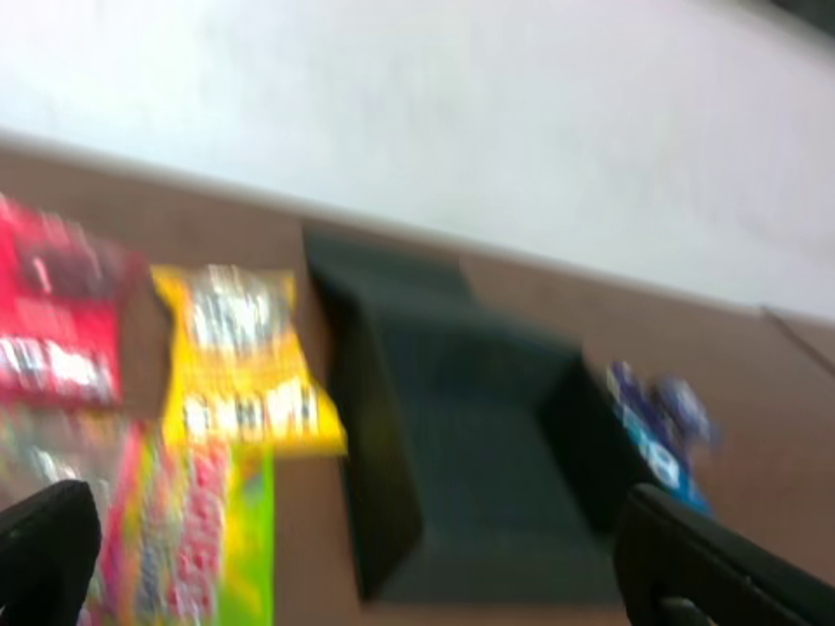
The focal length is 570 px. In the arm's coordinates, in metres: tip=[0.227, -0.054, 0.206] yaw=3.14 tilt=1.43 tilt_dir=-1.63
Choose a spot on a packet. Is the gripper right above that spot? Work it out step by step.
Packet: at (249, 400)
Where the gripper would land: below the picture
Offset right in the picture ~ 0.000 m
Offset up in the picture ~ 0.203 m
Picture right, in the arm's axes = (cos(yaw), sin(yaw)) = (cos(3.14), sin(3.14)) = (-1.000, 0.002)
Picture up, in the arm's axes = (-sin(yaw), cos(yaw)) = (-0.002, -1.000)
Move = offset right * picture right + offset up * picture up = 0.000 * (-1.000, 0.002) + 0.203 * (-0.002, -1.000) = (0.000, -0.203) m
Goal = tip + move = (0.227, -0.054) + (0.000, -0.203) = (0.227, -0.257) m
Distance to move = sqrt(0.000**2 + (-0.203)**2) = 0.203 m
Lined up (within 0.02 m)? 0.203 >= 0.02, so no
